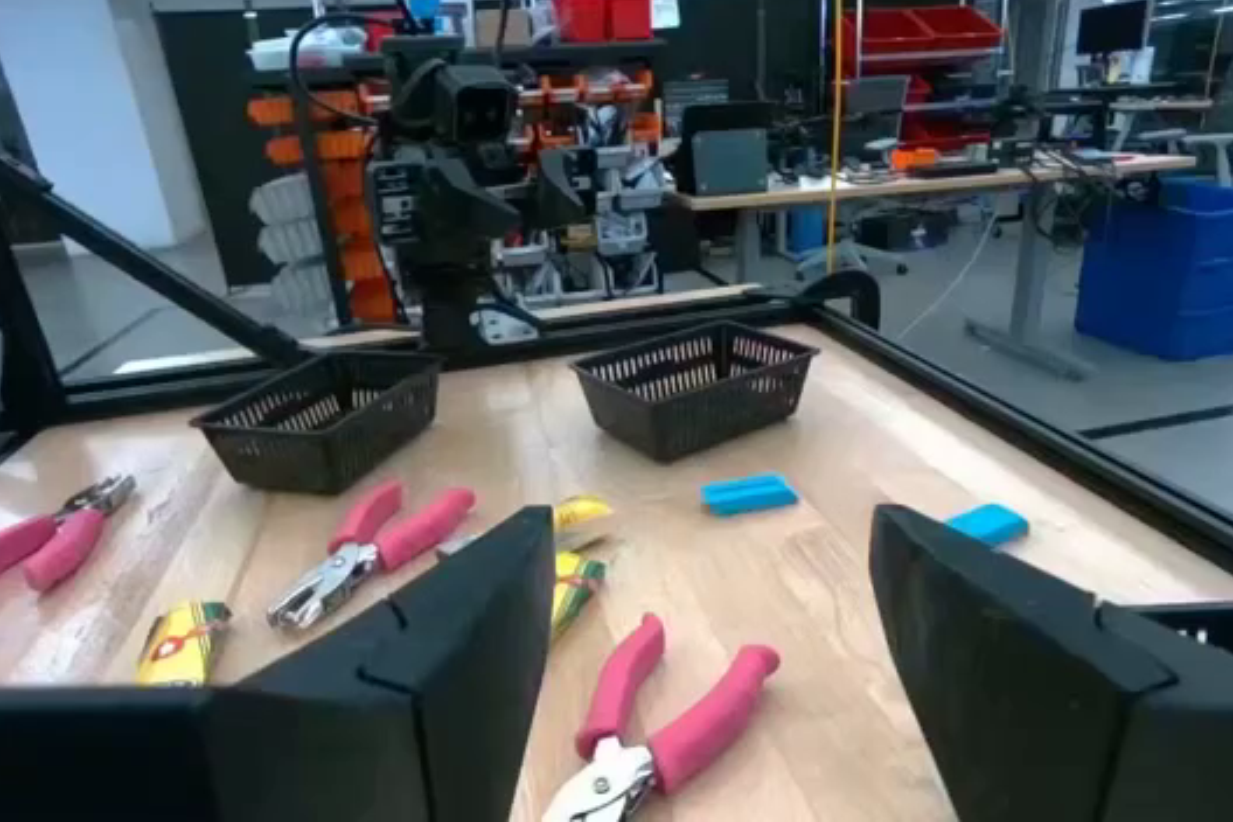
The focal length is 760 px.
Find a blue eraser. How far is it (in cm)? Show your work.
Location: (753, 493)
Edge pixels: (704, 501), (787, 487)
Size in pixels = sqrt((787 - 704)^2 + (501 - 487)^2) = 84 px
Actual size: about 5.1 cm
Depth = focal length * actual size / size in pixels = 760 * 5.1 / 84 = 46.1 cm
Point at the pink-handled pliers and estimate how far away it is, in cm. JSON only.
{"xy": [627, 771], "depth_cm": 26.9}
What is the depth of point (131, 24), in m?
4.544
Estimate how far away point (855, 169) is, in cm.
280.6
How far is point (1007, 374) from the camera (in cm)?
294.2
